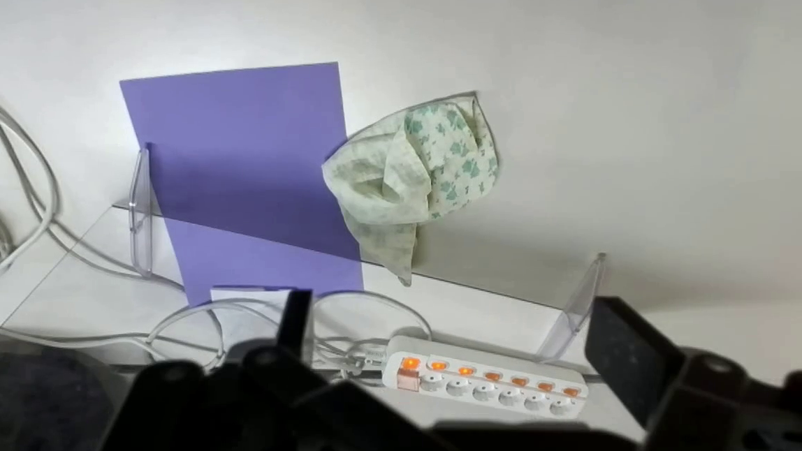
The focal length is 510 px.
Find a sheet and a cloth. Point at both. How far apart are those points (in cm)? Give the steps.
Sheet: pixel (243, 132), depth ~ 62.7 cm
Cloth: pixel (414, 175), depth ~ 59.4 cm
Offset in the image plane ~ 21.4 cm
Depth offset = 62.7 - 59.4 = 3.3 cm
Distance = sqrt(offset in the image plane**2 + depth offset**2) = sqrt(21.4**2 + 3.3**2) = 21.7 cm
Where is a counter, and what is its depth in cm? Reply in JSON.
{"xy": [620, 126], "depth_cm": 60.5}
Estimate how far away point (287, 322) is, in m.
0.133
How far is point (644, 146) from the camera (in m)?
0.616
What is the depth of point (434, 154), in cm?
59.9
